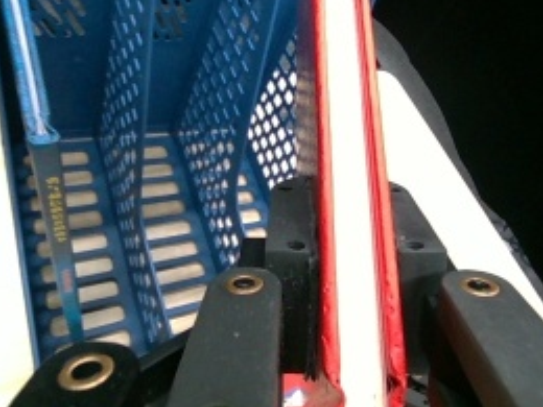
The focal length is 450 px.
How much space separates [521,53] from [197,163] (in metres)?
1.14

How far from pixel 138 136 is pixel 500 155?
4.147 feet

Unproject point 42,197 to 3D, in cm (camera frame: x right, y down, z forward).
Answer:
(-7.7, -0.2, 15.8)

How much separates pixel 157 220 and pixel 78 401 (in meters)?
0.42

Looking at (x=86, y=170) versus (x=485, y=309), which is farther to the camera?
(x=86, y=170)

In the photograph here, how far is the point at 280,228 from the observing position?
9.1 centimetres

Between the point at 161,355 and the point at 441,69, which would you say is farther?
the point at 441,69

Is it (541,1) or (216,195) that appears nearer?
(216,195)

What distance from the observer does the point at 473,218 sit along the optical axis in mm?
644

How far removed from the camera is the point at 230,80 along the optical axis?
378mm

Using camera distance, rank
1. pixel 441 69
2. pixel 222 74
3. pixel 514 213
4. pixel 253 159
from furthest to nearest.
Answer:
1. pixel 441 69
2. pixel 514 213
3. pixel 253 159
4. pixel 222 74

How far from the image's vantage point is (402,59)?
165.8 centimetres

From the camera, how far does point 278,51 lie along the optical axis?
449mm

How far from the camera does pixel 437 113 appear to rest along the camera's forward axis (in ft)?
5.08

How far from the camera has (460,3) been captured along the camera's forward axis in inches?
54.16

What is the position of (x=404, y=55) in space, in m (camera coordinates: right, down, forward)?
(0.503, -0.562, 1.677)

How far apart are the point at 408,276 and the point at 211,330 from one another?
0.04m

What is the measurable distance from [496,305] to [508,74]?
55.52 inches

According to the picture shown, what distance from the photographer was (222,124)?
403mm

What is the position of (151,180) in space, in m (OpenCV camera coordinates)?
(-0.126, -0.024, 0.485)

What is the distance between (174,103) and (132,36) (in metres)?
0.17

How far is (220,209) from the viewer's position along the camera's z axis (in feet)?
1.41

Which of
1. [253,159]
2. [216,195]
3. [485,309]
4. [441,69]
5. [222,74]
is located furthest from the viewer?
[441,69]
